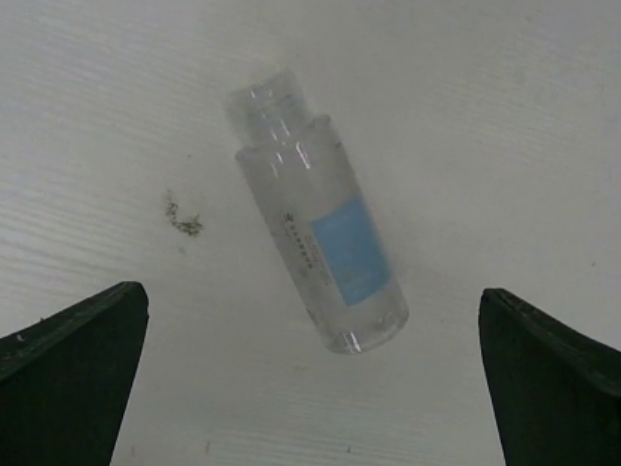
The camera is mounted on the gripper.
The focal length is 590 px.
How much farther away does the blue label located at (319, 238) sit than pixel (578, 463)?
13.4 centimetres
Need depth of the white table located at (578, 41) from the camera.
25.0 centimetres
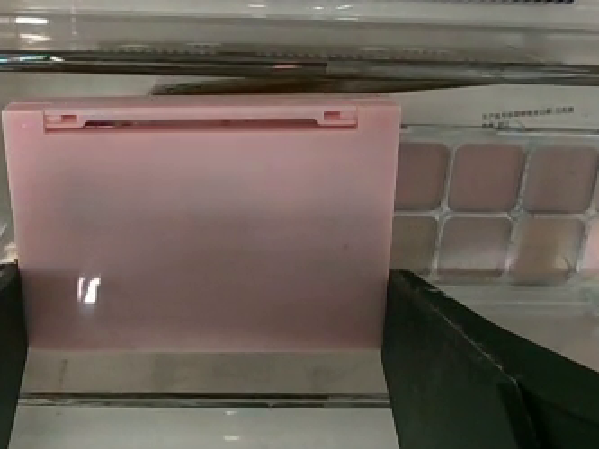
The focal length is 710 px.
How much farther away does the palette located at (533, 214) sit than the pink square located at (202, 205)?
7.2 centimetres
Need depth of pixel (169, 198) from the camera.
13.2 centimetres
